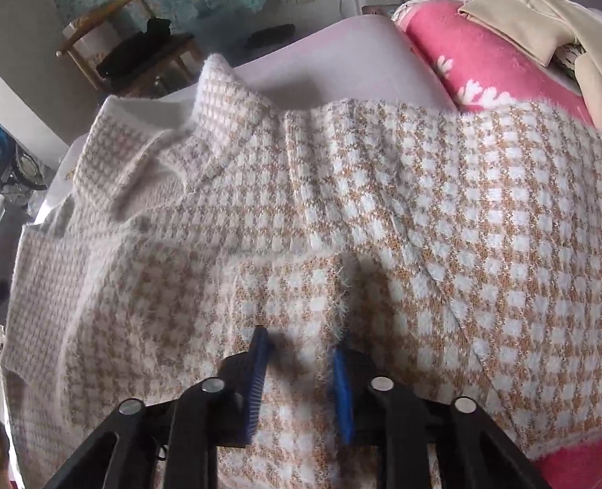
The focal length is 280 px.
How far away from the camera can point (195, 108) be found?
0.240m

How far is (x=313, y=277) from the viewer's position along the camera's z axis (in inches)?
4.73

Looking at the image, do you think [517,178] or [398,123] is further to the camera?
[398,123]

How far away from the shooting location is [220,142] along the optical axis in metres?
0.207

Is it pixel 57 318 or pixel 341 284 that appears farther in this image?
pixel 57 318

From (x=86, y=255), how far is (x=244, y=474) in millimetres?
226

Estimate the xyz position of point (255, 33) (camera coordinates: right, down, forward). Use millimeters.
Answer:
(-214, -1052, 1081)

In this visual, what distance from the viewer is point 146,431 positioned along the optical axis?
5.6cm

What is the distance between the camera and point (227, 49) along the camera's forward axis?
1.144 m

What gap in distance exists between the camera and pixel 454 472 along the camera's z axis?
1.72 inches

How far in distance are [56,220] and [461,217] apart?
0.401 meters

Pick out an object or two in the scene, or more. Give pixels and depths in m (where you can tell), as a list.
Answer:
- pink blanket (479, 60): 0.184 m
- cream garment (570, 32)

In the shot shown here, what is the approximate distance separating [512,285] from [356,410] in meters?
0.089

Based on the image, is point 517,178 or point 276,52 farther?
point 276,52

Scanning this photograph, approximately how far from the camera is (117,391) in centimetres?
12.9

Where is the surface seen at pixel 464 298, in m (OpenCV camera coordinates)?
(0.071, 0.022, 0.105)

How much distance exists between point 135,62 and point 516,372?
1193 mm

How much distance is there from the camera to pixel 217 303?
142 millimetres
